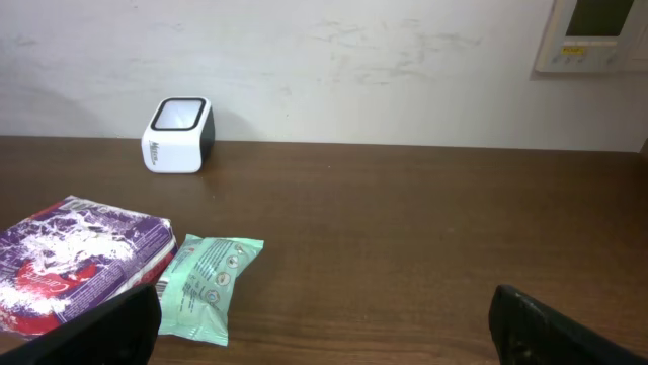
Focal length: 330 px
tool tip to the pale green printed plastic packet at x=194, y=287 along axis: 13.0 cm
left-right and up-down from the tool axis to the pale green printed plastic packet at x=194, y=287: left by 10.1 cm; down by 11.4 cm
